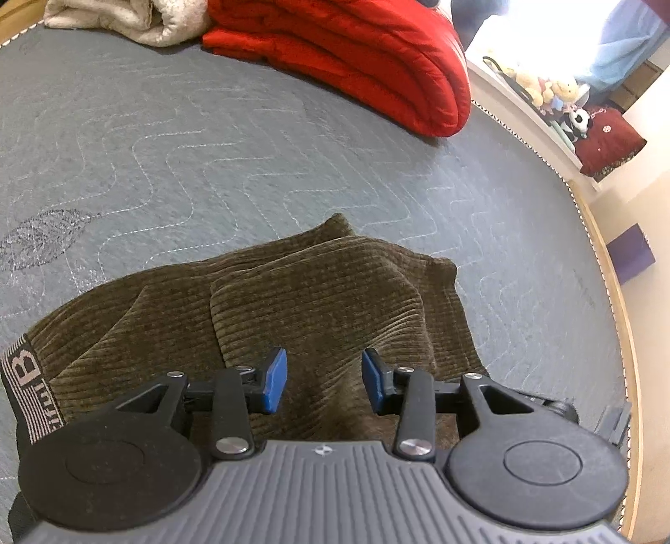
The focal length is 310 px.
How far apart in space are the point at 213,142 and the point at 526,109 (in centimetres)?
124.7

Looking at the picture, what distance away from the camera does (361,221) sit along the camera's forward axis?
1.518 feet

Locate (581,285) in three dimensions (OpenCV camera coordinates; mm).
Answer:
(812, 11, 746)

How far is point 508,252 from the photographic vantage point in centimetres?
60.5

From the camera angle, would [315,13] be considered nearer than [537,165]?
Yes

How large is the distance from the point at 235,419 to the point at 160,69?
675 mm

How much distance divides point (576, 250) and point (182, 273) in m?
1.177

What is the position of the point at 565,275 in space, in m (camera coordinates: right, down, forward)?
(0.688, -0.019, 0.707)

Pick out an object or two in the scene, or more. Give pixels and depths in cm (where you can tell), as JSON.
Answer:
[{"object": "folded red quilt", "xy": [356, 55], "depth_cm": 48.1}, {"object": "black waistband", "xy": [29, 389]}, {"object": "cream fleece blanket", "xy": [134, 21]}]

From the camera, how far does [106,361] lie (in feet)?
0.739

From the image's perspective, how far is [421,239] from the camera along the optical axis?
19.64 inches

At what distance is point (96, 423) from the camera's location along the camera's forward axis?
58mm

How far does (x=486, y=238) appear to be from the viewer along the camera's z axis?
0.587 metres

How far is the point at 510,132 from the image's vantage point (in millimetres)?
1061

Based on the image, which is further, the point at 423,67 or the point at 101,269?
the point at 423,67

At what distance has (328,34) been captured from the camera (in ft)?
1.474

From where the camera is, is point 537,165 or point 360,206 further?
point 537,165

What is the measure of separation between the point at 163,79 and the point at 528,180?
110.3 centimetres
